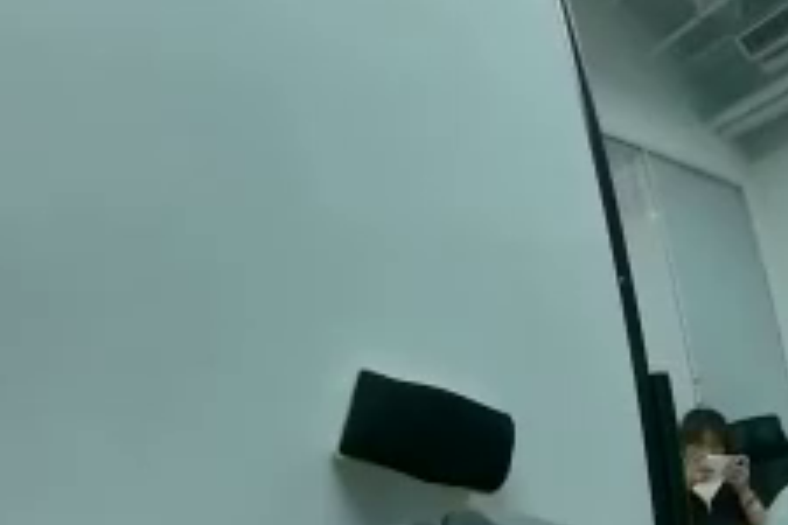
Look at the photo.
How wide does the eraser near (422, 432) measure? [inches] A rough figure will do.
2 inches
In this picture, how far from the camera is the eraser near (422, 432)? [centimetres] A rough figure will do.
30 centimetres
